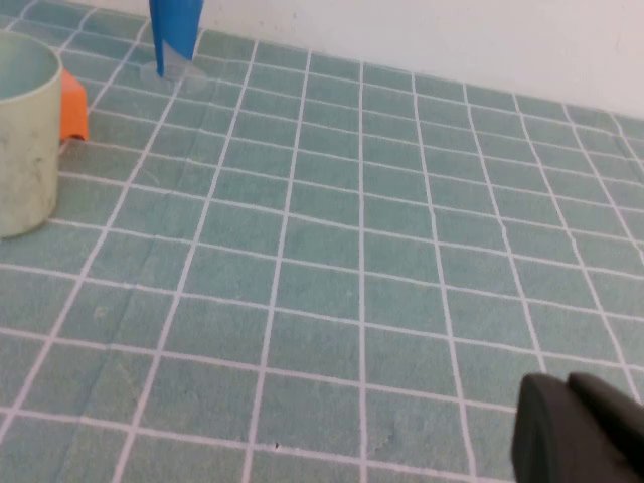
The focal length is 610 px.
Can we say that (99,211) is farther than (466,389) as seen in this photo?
Yes

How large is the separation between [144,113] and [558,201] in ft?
1.058

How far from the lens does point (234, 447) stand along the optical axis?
0.265 m

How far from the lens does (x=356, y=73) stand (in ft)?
1.885

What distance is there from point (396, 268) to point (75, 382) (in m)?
0.195

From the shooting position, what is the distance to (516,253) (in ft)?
1.360

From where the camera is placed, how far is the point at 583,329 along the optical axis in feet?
1.210

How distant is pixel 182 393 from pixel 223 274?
0.083 metres

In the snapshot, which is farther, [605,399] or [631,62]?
[631,62]

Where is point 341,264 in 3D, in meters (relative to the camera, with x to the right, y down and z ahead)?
(0.016, 0.009, 0.371)

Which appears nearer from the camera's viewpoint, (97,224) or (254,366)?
(254,366)

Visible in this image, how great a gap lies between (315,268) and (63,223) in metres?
0.146

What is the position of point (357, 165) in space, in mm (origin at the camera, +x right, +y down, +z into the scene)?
(32, -64, 459)

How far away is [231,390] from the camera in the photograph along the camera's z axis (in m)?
0.286

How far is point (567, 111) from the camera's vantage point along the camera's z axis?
60.1 cm

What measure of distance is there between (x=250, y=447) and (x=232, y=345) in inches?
2.23

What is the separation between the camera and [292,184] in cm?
42.2

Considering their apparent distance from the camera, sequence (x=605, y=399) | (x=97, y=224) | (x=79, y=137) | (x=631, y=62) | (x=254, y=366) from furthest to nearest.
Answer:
(x=631, y=62), (x=79, y=137), (x=97, y=224), (x=254, y=366), (x=605, y=399)

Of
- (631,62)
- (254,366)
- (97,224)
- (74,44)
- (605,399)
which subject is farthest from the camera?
(631,62)

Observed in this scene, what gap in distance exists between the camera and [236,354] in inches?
11.92

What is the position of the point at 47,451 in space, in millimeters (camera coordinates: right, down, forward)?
(-108, 82, 247)

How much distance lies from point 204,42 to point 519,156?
29.9 cm

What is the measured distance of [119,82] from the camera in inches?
18.81
